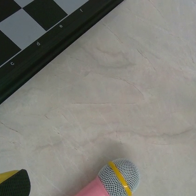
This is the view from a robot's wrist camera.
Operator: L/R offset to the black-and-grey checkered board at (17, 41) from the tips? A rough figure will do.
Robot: 5 in to the left
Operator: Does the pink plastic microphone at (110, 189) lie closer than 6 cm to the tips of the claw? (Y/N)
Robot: N
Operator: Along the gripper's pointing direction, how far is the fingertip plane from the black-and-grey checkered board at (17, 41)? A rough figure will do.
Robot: 6 in
